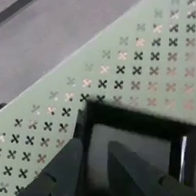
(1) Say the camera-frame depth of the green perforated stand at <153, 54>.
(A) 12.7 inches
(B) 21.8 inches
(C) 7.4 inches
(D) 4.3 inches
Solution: (C)
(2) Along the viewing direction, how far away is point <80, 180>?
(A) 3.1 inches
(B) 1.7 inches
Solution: (A)
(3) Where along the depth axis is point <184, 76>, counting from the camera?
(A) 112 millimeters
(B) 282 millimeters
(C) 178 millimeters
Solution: (C)
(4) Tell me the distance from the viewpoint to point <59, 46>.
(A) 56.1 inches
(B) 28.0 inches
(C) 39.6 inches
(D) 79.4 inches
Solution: (A)
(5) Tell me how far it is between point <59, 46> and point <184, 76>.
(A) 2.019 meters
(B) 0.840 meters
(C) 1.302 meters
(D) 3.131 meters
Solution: (C)
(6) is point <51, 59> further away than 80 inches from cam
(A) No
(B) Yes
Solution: (A)
